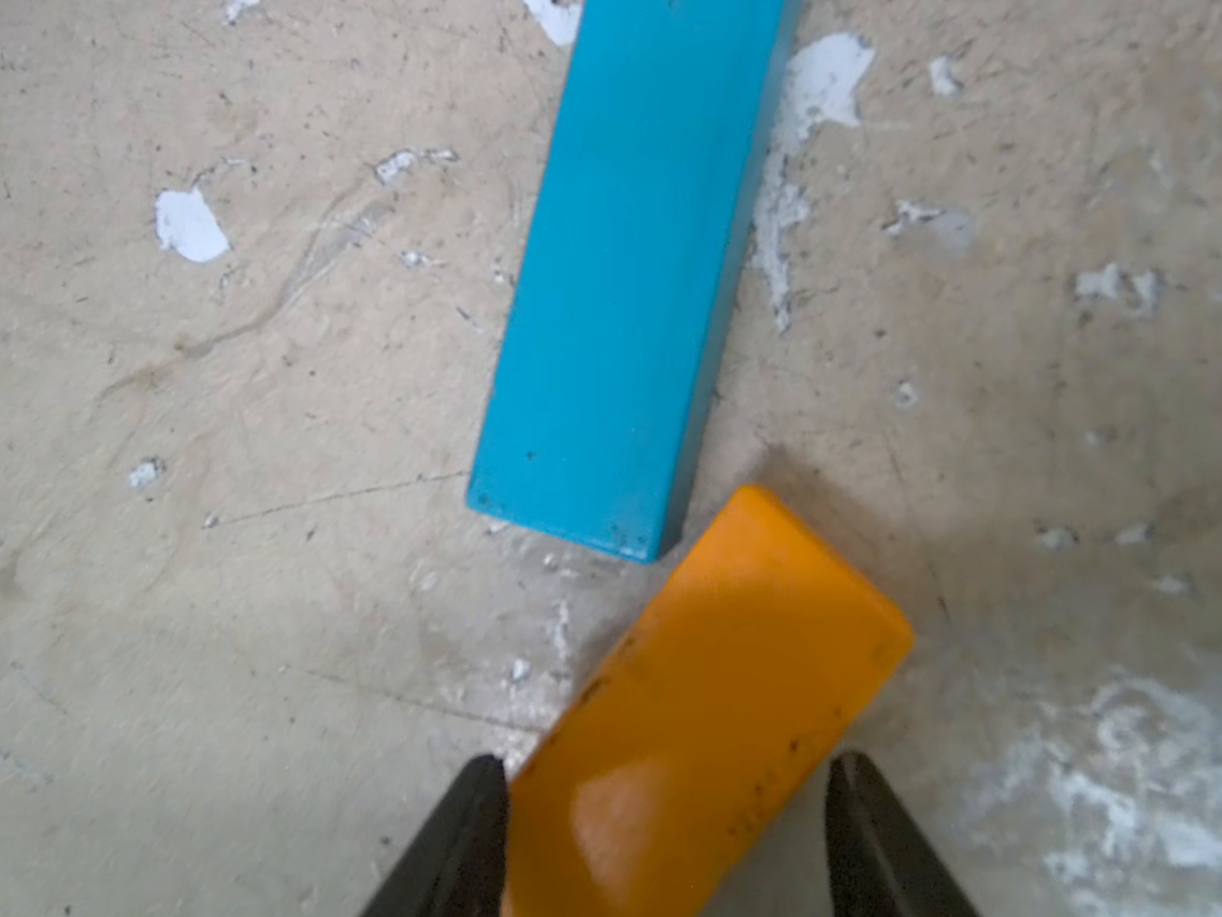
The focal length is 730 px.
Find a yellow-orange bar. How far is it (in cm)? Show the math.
Pixel: (751, 660)
Edge pixels: (567, 711), (743, 852)
Size in the image = √((743 - 567)² + (852 - 711)²) = 226 px
True size ≈ 2.8 cm
Depth = focal length · true size / size in the image = 730 · 2.8 / 226 = 9.0 cm
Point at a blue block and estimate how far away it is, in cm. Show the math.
Pixel: (616, 333)
Edge pixels: (542, 182), (747, 231)
Size in the image = √((747 - 542)² + (231 - 182)²) = 211 px
True size ≈ 3.0 cm
Depth = focal length · true size / size in the image = 730 · 3.0 / 211 = 10.4 cm
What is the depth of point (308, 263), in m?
0.129
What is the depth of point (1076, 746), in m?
0.099
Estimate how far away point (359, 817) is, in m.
0.118
